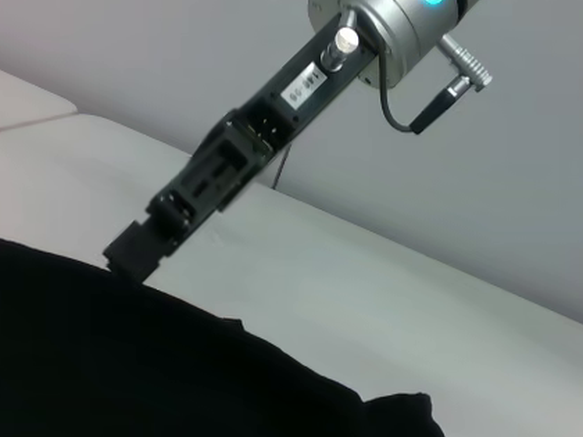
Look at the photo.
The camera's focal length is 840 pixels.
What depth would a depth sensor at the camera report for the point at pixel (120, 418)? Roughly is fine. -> The point at pixel (120, 418) sits about 367 mm away.
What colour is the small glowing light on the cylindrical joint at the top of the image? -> Cyan blue
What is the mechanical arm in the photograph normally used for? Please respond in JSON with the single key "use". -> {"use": "moving and handling objects automatically"}
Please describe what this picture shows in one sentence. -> A robotic arm with a dark attachment and a silver joint extends over a white surface beside a pale wall, with a large black shape filling the lower left of the view.
